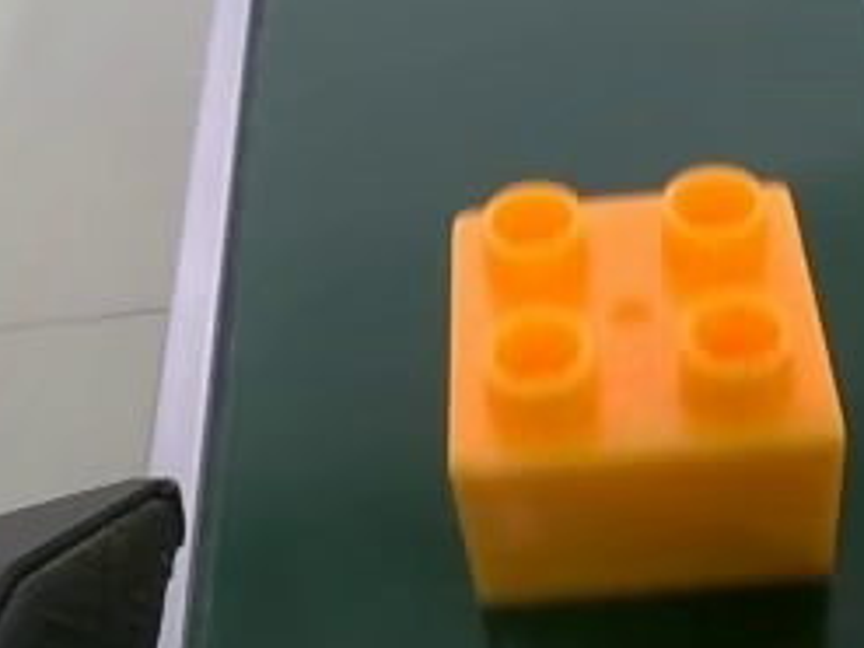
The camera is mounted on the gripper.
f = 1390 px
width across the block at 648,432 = 1.1 inches
